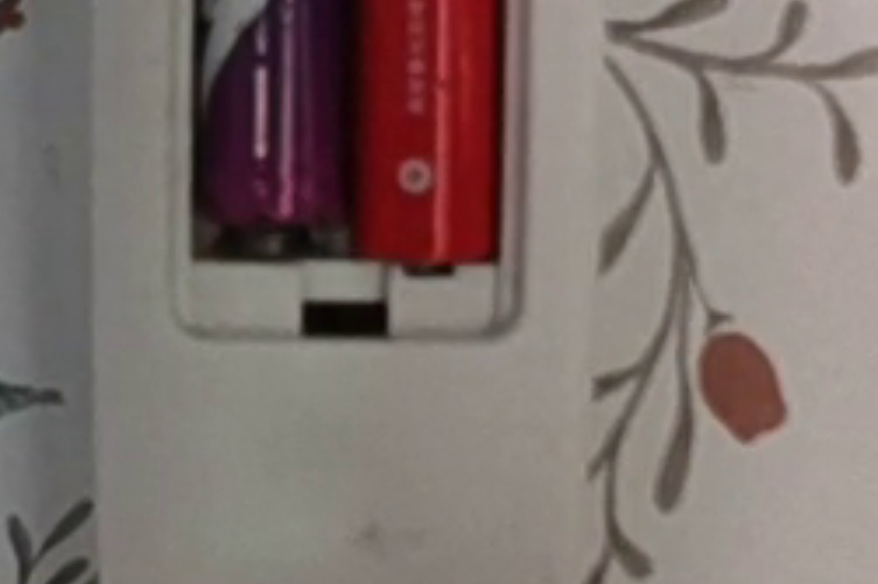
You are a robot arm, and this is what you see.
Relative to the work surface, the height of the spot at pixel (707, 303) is 0 inches.
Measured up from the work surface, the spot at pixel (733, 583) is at 0 inches.
